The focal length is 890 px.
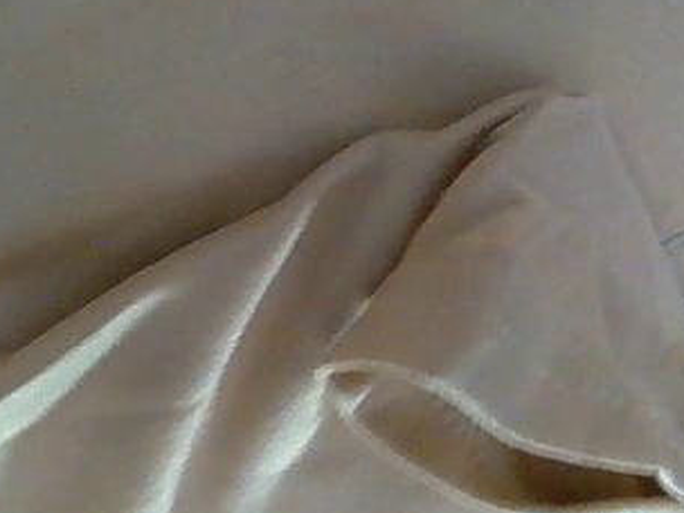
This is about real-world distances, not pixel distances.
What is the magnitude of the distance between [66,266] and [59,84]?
2.3 centimetres

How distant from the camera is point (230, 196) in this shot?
115 mm

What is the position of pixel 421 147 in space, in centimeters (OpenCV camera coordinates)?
(1.1, -1.5, 11.8)

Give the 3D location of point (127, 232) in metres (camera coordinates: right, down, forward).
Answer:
(-0.027, -0.003, 0.113)

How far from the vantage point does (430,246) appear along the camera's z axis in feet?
0.377

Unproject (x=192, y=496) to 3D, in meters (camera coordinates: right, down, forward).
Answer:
(-0.022, 0.035, 0.130)

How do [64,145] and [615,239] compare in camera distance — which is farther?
[615,239]

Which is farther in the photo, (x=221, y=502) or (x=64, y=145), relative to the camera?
(x=221, y=502)

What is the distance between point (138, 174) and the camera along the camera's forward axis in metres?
0.111

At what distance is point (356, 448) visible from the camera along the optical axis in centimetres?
13.4

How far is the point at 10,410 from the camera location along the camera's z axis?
0.114 m

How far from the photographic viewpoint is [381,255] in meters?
0.122

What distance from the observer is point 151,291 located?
0.376 ft

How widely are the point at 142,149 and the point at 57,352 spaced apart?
2.8 centimetres

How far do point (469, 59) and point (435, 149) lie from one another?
1.3cm

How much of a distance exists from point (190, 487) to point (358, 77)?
0.063 metres

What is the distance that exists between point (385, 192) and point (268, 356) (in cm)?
2.8

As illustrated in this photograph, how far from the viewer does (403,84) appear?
0.115 metres

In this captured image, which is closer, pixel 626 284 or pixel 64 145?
pixel 64 145

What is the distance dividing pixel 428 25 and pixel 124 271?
0.050 metres

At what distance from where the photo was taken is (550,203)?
12.2 centimetres
